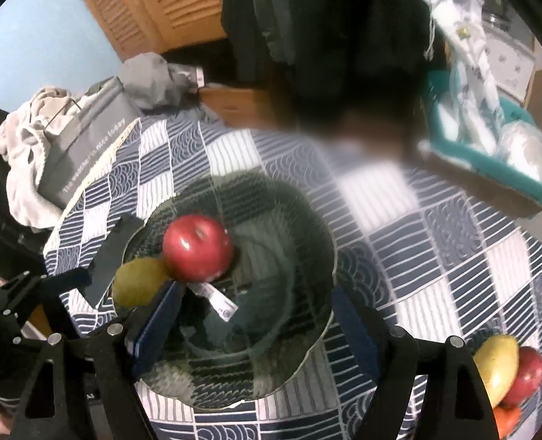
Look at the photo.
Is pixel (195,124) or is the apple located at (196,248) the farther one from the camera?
pixel (195,124)
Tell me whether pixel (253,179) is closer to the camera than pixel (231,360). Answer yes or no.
no
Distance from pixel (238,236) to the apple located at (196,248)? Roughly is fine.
approximately 72 mm
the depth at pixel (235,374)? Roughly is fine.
approximately 188 mm
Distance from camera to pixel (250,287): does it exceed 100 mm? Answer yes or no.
yes
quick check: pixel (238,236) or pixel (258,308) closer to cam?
pixel (258,308)
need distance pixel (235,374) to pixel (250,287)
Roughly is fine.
approximately 94 mm
